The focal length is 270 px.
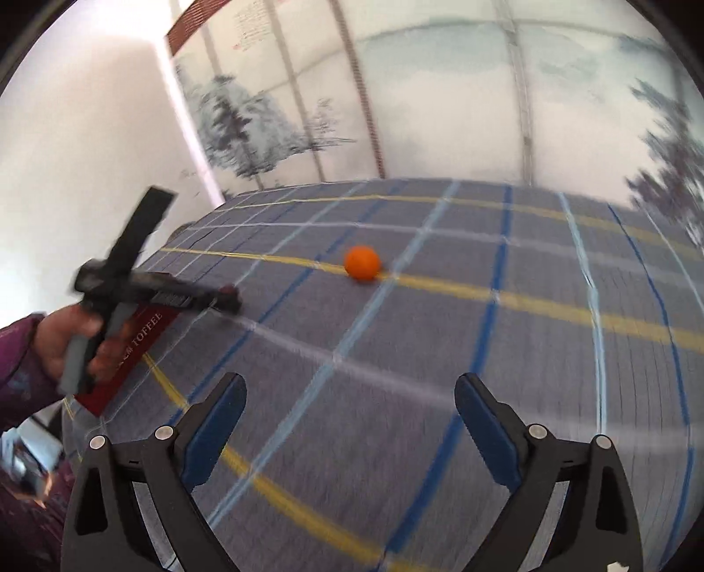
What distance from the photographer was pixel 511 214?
320 mm

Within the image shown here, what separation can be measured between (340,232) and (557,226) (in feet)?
1.019

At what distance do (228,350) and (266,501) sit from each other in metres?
0.155

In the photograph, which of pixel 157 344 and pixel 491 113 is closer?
pixel 157 344

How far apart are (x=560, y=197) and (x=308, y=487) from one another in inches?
20.58

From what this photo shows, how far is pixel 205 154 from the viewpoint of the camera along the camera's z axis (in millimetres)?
1530

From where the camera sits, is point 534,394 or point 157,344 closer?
point 534,394

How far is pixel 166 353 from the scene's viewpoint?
10.51 inches

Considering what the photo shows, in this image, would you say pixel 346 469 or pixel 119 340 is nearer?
pixel 346 469

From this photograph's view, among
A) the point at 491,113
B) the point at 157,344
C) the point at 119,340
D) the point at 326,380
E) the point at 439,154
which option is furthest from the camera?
the point at 439,154

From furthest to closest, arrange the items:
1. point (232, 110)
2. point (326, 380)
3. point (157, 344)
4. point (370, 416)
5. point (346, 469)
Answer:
point (232, 110), point (157, 344), point (326, 380), point (370, 416), point (346, 469)

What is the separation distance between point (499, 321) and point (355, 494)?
6.49 inches

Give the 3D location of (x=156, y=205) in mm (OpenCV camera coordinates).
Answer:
(-153, -73, 163)

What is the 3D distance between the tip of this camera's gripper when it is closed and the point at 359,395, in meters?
0.059

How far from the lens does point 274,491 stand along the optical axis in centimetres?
13.4

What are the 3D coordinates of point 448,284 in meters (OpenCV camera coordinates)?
(0.092, -0.013, 0.244)

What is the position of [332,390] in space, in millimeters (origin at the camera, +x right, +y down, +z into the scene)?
(-13, 66, 188)

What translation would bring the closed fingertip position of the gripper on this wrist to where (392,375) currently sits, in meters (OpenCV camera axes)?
(0.028, 0.018, 0.056)

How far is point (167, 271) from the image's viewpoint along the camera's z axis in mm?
477

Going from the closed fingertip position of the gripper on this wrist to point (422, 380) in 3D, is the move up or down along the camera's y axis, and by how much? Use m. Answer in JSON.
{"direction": "down", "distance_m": 0.020}

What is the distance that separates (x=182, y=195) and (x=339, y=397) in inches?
80.09

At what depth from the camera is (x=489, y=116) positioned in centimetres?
55.8

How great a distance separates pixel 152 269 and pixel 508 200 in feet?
2.514

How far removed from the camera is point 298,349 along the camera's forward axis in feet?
0.743

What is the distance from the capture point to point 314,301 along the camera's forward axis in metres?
0.273

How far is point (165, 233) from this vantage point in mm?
1555

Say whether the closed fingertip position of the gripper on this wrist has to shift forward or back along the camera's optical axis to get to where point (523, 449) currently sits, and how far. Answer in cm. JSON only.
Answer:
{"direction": "back", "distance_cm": 7.2}
